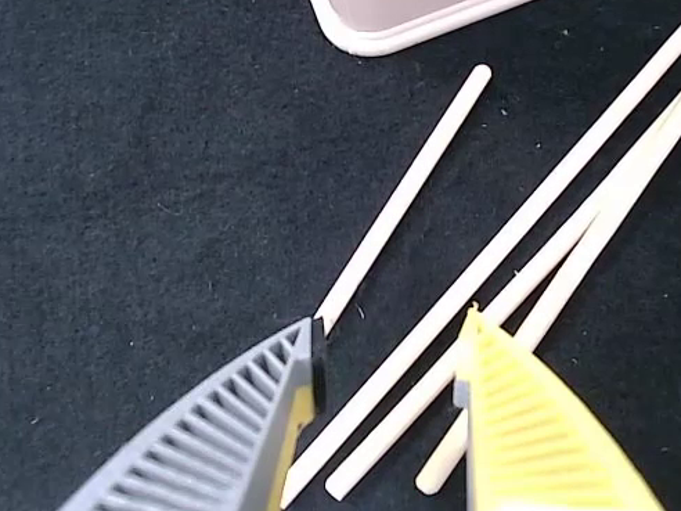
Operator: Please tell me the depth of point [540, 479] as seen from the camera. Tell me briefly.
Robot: Point [540, 479] has a depth from the camera of 92 mm.
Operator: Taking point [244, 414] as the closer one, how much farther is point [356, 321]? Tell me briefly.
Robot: The additional distance from the camera to point [356, 321], beyond point [244, 414], is 65 mm.
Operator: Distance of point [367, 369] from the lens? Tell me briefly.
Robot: From the viewpoint of this photo, point [367, 369] is 162 mm away.
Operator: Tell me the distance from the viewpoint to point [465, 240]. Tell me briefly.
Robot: Looking through the camera, point [465, 240] is about 169 mm away.
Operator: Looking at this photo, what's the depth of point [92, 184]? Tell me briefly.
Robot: Seen from the camera, point [92, 184] lies at a depth of 196 mm.
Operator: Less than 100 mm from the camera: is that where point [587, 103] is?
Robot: No.
